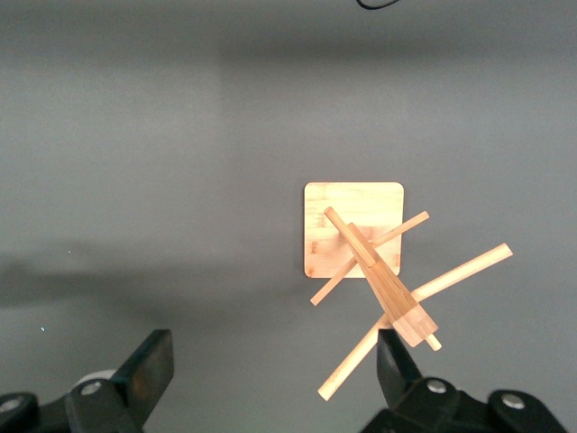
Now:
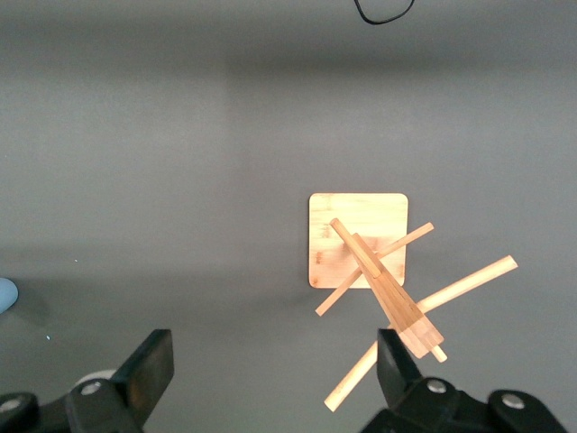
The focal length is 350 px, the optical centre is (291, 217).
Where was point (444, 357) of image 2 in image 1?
[439, 346]
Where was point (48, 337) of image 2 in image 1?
[42, 329]
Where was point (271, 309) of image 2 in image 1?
[267, 299]
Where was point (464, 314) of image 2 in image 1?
[459, 303]
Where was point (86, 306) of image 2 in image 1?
[80, 297]
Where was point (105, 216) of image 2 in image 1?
[97, 207]
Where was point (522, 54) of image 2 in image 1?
[520, 40]
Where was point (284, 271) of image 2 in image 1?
[279, 261]
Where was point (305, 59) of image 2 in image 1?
[299, 46]
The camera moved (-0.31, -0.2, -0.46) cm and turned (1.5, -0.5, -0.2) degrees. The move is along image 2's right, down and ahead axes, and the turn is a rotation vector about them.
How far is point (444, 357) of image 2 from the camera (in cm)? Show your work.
Match in image 1: (439, 346)
Lens distortion: small
Without the rotation = (439, 346) rotated by (-1.5, 0.5, 0.2) degrees = (444, 358)
Shift in y = 358 - 357 = 1 px, too small to triangulate
Depth by eye ~ 35.2 cm
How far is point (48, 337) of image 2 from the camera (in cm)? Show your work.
Match in image 1: (42, 329)
Lens distortion: small
Without the rotation = (42, 329) rotated by (-1.5, 0.5, 0.2) degrees = (44, 338)
Shift in x = 44 - 48 = -4 px, too small to triangulate
Depth by eye ~ 62.8 cm
